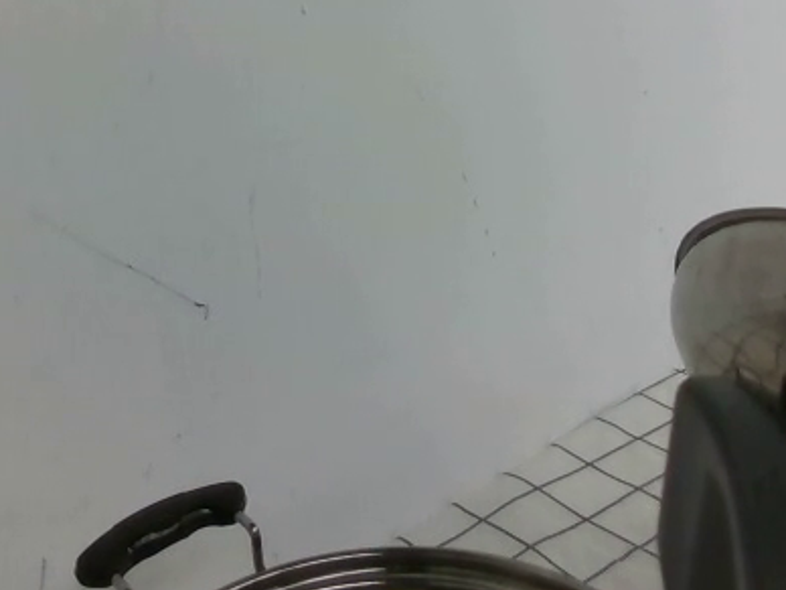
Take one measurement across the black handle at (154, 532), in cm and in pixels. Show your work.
Actual size ≈ 8.2 cm
Opposite edges: (76, 572), (242, 489)
Apparent size = √((242 − 76)² + (572 − 489)²) = 186 px
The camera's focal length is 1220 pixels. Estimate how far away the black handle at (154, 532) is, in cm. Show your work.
Distance = focal length × actual size ÷ apparent size = 1220 × 8.2 ÷ 186 = 53.8 cm
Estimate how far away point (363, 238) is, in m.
0.700
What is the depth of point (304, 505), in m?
0.716
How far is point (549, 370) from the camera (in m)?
0.817
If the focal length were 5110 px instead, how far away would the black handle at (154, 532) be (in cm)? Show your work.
Distance = focal length × actual size ÷ apparent size = 5110 × 8.2 ÷ 186 = 225.3 cm
